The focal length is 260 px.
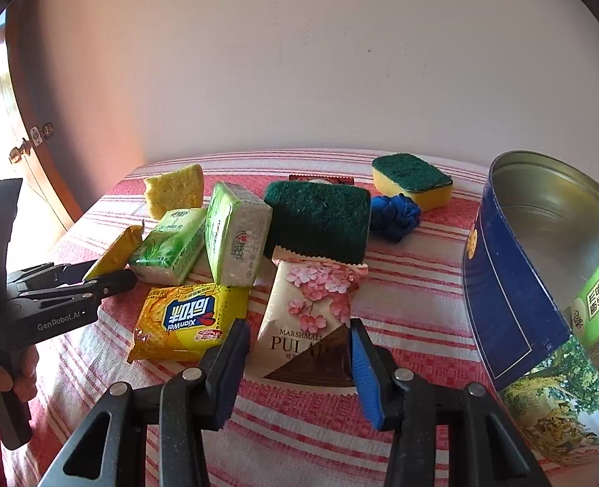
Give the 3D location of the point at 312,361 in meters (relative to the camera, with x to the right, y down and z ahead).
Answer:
(0.006, 0.049, 0.100)

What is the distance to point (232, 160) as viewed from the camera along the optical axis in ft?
1.180

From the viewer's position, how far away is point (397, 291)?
0.515ft

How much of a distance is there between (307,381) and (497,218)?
0.399ft

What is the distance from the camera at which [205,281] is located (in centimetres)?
18.5

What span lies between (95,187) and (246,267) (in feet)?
2.523

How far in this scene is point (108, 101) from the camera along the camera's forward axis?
37.7 cm

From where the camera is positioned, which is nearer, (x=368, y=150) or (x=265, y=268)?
(x=265, y=268)

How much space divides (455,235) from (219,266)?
7.18 inches

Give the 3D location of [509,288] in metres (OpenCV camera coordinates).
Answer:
(0.098, 0.019, 0.090)

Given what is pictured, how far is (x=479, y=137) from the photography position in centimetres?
25.5

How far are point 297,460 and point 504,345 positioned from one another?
116 mm

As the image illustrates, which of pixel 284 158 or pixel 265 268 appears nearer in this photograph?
pixel 265 268

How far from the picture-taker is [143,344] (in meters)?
0.129

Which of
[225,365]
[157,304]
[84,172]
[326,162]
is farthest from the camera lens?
[84,172]

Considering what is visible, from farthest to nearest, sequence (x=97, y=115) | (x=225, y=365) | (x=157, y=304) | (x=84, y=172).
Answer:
1. (x=84, y=172)
2. (x=97, y=115)
3. (x=157, y=304)
4. (x=225, y=365)

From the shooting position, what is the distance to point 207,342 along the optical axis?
12.4cm

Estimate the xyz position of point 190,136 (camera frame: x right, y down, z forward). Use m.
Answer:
(-0.191, -0.192, 0.400)

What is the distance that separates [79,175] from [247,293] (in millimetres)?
840

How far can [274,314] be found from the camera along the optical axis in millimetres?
110

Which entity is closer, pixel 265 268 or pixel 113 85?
pixel 265 268

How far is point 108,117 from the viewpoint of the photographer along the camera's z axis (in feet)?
1.341

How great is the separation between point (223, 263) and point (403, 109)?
283 millimetres
